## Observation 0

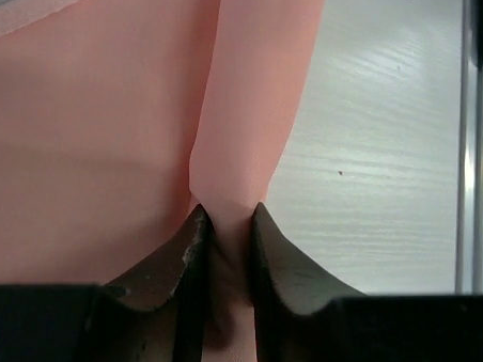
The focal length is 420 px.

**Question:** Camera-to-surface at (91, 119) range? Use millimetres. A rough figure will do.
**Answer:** 139 mm

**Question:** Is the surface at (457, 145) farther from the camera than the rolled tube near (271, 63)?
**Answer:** yes

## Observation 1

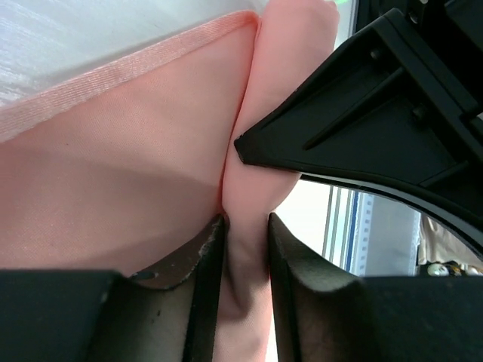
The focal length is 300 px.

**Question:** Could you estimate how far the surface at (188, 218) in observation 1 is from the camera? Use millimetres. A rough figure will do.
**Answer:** 135 mm

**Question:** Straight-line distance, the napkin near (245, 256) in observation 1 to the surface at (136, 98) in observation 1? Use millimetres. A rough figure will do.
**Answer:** 83 mm

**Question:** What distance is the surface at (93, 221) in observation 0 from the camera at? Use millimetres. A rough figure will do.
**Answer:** 139 mm

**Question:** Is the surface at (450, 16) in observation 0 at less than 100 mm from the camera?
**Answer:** no

